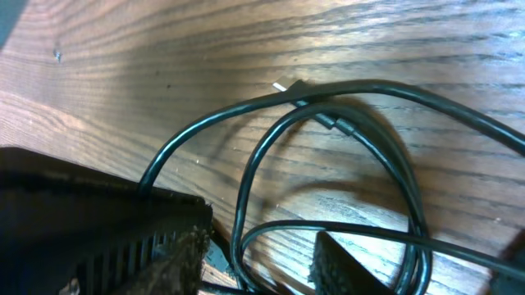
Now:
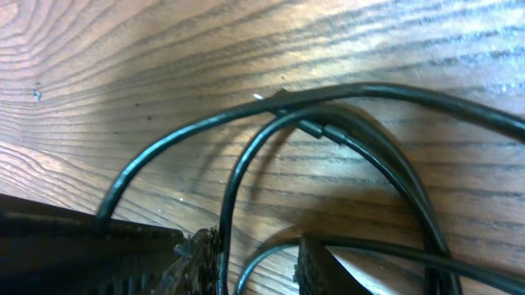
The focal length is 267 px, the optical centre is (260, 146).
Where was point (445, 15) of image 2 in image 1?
[445, 17]
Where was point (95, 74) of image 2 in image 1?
[116, 40]
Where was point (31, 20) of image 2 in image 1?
out of view
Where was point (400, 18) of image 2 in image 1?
[406, 15]
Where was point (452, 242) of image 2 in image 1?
[425, 212]
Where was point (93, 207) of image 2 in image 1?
[115, 163]
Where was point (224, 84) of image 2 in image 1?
[241, 61]
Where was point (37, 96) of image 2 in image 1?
[57, 57]
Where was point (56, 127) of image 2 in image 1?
[77, 88]
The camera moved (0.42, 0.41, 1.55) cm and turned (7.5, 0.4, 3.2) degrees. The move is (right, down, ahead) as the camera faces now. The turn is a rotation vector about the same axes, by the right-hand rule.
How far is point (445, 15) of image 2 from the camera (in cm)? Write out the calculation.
In image 1: (445, 17)
Lens distortion: small
Corrected for the turn = (445, 17) rotated by (-7.5, -0.4, -3.2) degrees = (426, 49)
Disparity in y = 49 - 15 = 34 px
Pixels from centre = 49 - 146 = -97 px
Depth = (focal length * move down - pixels from centre * move ahead) / disparity = (267 * 0.41 - (-97) * 1.55) / 34 = (109.47 - (-150.35)) / 34 = 259.82 / 34 = 7.6 cm
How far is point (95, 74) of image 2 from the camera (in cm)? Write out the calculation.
In image 1: (116, 40)
Lens distortion: small
Corrected for the turn = (116, 40) rotated by (-7.5, -0.4, -3.2) degrees = (115, 86)
Disparity in x = 115 - 95 = 20 px
Pixels from centre = 115 - 260 = -145 px
Depth = (focal length * move right - pixels from centre * move ahead) / disparity = (267 * 0.42 - (-145) * 1.55) / 20 = (112.14 - (-224.75)) / 20 = 336.89 / 20 = 16.8 cm
